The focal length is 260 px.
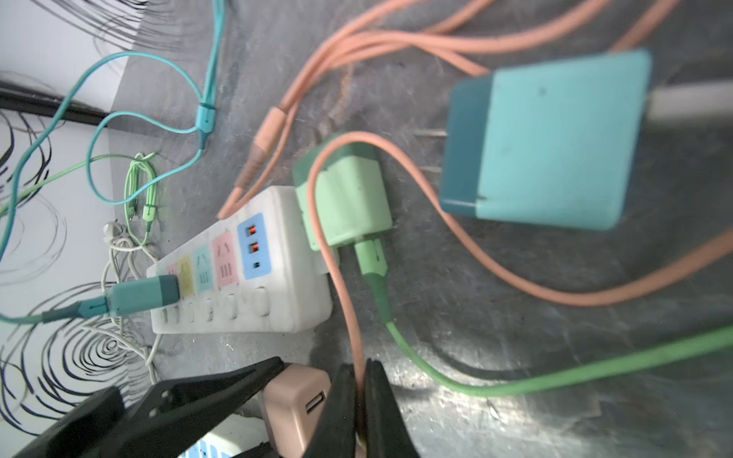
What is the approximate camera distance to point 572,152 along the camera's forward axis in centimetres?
6.3

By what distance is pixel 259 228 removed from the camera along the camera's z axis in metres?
0.15

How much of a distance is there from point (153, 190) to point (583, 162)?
488 mm

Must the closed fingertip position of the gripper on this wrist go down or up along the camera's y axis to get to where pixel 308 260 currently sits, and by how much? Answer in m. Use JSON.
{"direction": "up", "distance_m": 0.032}

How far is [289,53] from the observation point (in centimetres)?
17.5

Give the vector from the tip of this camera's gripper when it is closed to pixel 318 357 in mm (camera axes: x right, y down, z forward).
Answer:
(-25, 30, 73)

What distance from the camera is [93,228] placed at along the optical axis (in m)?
0.65

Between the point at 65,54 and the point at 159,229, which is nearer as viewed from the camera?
the point at 159,229

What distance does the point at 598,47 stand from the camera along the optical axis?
7.9cm

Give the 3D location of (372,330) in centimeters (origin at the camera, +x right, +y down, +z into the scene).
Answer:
(0.7, 5.3, 13.9)

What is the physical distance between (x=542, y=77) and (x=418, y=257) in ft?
0.25

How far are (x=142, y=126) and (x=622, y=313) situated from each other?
1.933 feet

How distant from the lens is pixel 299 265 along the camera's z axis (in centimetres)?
14.0

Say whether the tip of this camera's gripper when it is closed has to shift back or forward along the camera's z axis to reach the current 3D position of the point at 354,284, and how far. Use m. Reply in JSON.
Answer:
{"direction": "forward", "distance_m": 0.051}

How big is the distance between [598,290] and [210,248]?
223mm

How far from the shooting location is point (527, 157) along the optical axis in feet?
0.22

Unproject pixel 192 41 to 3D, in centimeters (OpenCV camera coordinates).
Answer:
(-18.0, -18.9, 27.9)

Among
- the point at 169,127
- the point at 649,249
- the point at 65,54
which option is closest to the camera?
the point at 649,249

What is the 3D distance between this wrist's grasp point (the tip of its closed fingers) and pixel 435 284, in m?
0.05

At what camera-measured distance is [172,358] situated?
37.5 cm

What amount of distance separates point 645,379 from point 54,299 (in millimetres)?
939

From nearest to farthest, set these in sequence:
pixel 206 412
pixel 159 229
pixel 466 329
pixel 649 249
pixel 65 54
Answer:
pixel 649 249 → pixel 466 329 → pixel 206 412 → pixel 159 229 → pixel 65 54

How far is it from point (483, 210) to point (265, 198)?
0.12 metres

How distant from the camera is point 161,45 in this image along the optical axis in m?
0.35

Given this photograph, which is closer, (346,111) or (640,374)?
(640,374)

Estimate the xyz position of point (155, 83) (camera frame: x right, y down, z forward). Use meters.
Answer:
(-0.292, -0.195, 0.370)
